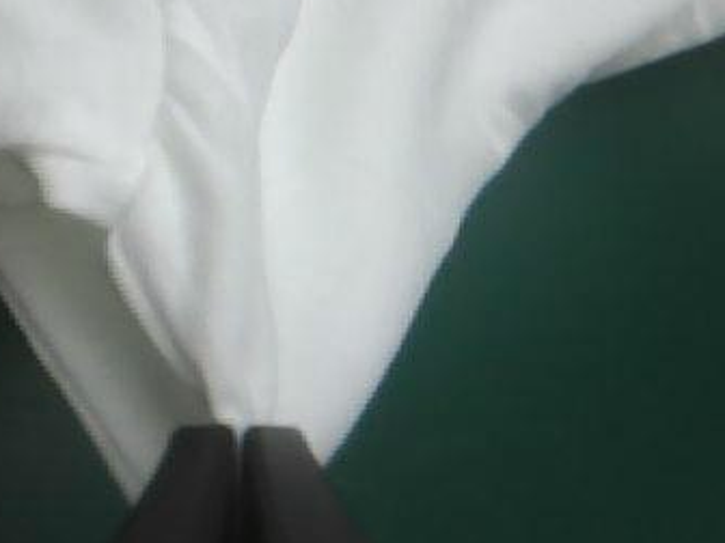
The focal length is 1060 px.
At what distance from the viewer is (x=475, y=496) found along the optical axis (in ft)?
0.960

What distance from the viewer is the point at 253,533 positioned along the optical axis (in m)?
0.098

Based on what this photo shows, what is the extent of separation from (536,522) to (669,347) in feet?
0.208

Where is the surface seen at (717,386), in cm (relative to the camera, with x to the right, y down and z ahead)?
(10.1, 3.3, 32.7)

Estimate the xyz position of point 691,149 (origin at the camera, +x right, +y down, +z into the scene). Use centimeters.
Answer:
(9.2, -3.5, 31.6)

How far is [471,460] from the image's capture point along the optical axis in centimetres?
29.1

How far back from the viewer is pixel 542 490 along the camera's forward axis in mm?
303

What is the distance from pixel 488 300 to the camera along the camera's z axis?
29.0 centimetres

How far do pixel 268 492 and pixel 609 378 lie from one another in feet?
0.736

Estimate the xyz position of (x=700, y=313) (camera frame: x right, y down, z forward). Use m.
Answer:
(0.096, 0.012, 0.322)

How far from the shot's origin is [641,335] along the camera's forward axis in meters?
0.314

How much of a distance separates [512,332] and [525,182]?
1.60 inches

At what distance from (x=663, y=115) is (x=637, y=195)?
0.024 m

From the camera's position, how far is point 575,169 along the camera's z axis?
0.299 metres

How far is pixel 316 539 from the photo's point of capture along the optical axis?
92mm

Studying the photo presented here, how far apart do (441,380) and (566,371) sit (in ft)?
0.128

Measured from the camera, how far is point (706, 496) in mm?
329

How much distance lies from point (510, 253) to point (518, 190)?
0.67 inches
